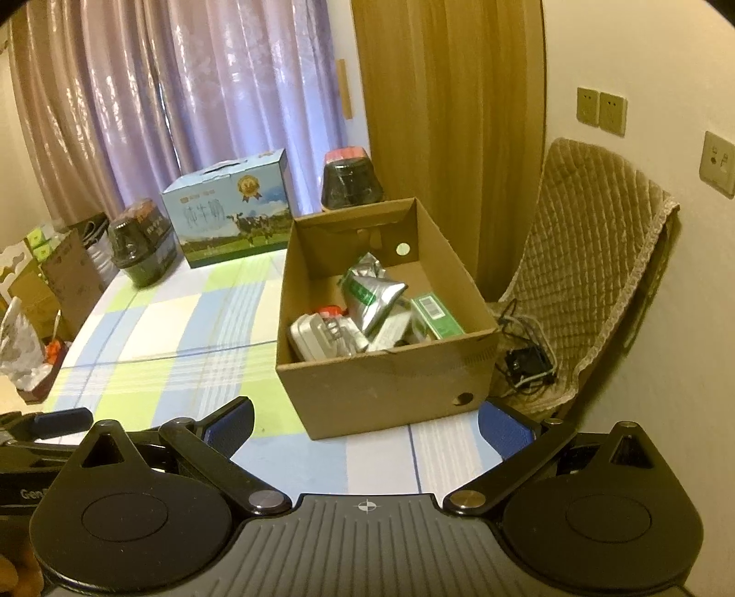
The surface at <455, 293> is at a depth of 44 centimetres.
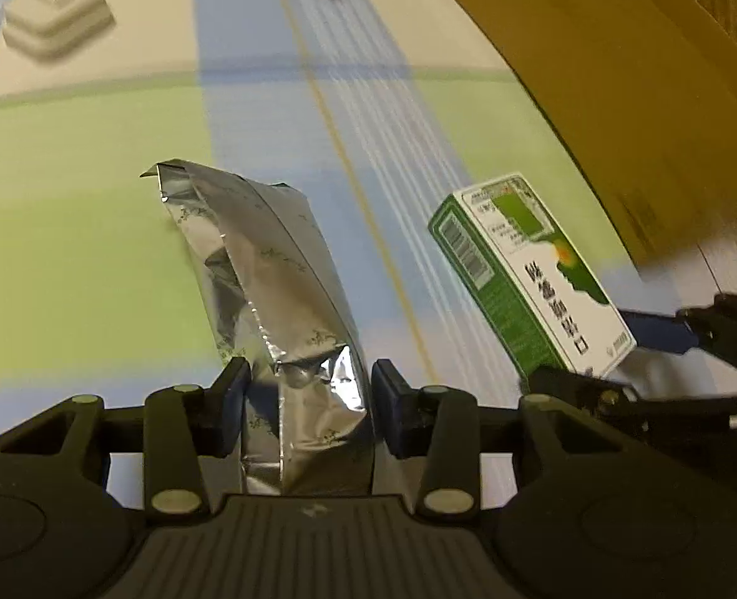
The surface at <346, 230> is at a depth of 23 centimetres.
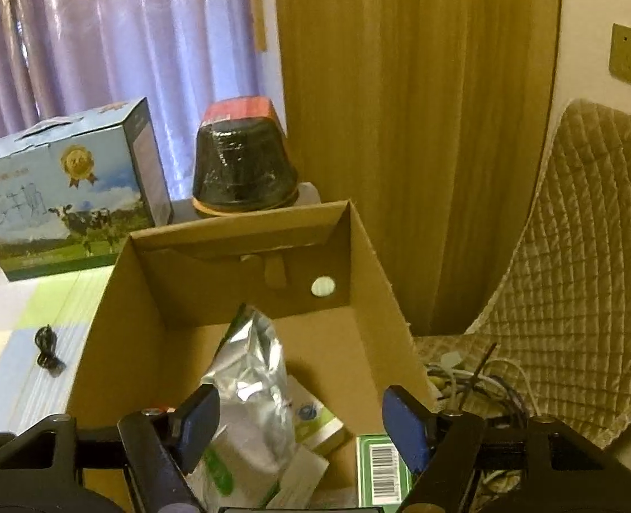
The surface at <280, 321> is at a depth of 44 centimetres.
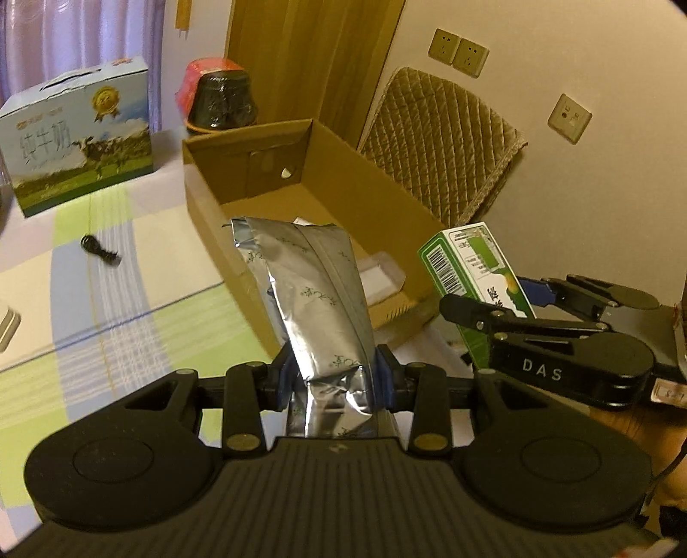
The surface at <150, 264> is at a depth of 38 centimetres.
